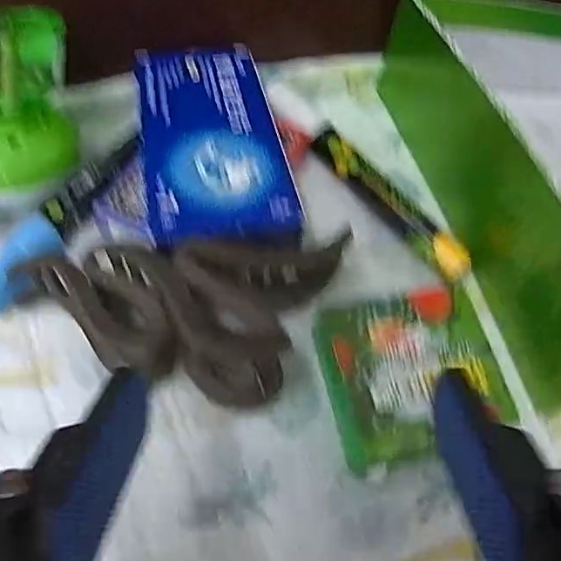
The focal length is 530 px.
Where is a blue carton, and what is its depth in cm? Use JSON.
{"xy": [213, 152], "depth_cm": 20.2}
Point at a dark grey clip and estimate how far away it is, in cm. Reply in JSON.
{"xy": [201, 316], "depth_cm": 16.1}
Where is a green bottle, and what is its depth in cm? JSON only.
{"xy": [13, 106], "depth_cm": 18.8}
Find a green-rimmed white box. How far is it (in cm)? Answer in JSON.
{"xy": [505, 203], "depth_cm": 20.1}
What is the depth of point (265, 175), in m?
0.20
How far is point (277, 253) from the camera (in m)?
0.18
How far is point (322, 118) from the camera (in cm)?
25.9
